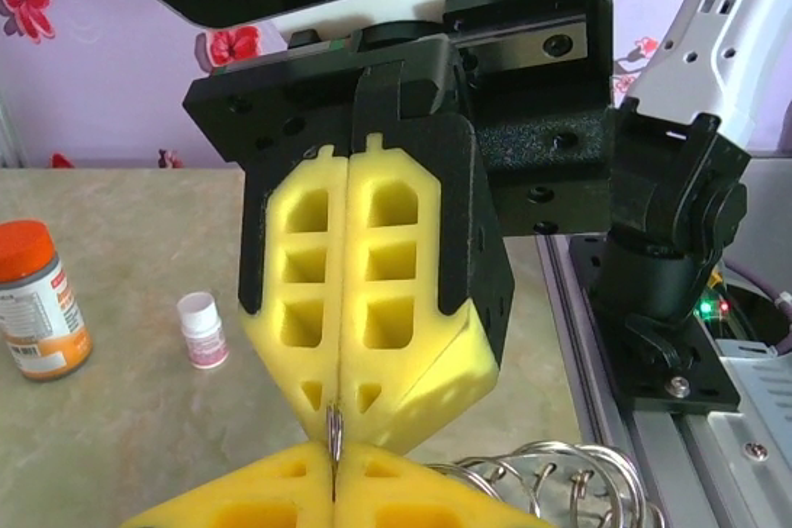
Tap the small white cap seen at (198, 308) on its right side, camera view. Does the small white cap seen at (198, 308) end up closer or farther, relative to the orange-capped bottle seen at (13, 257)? closer
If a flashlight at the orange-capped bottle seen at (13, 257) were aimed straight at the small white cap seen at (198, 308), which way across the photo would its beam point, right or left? right
